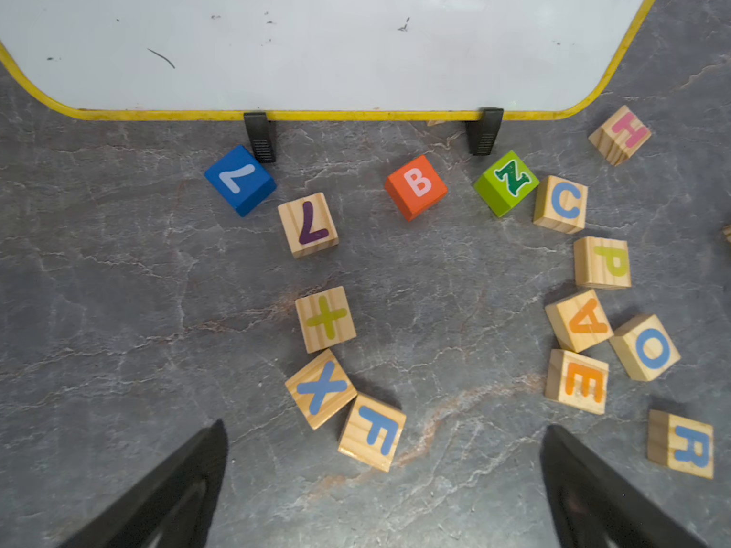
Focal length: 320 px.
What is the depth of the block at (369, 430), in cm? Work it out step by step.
Real span ≈ 3.0 cm
Endpoints: (346, 422), (398, 442)
Apparent span = √((398 - 346)² + (442 - 422)²) = 56 px
Distance from the camera = focal length × real span / apparent span = 320 × 3.0 / 56 = 17.1 cm
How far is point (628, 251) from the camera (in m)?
0.235
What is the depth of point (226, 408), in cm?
18.5
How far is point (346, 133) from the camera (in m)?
0.229
